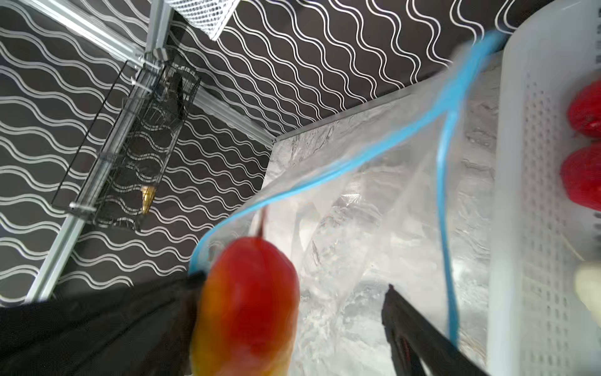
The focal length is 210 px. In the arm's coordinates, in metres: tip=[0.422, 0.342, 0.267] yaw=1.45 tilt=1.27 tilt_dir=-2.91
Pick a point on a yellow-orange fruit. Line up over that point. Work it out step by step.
Yellow-orange fruit: pixel (250, 293)
Going straight down, the gripper lands at: (287, 302)
Offset right in the picture ~ 0.000 m
Offset up in the picture ~ 0.001 m
Picture right, in the arm's axes = (cos(yaw), sin(yaw)) = (cos(1.45), sin(1.45)) = (0.121, 0.993)
Picture up, in the arm's axes = (-sin(yaw), cos(yaw)) = (-0.993, 0.121)
Move = offset right * picture right + offset up * picture up = 0.000 * (0.121, 0.993) + 0.001 * (-0.993, 0.121) = (-0.001, 0.000) m
Goal = tip + move = (0.422, 0.342) + (-0.001, 0.000) = (0.421, 0.342) m
Length of the move = sqrt((-0.001)**2 + 0.000**2) = 0.001 m
Lined up already (within 0.02 m)? 0.001 < 0.02, so yes
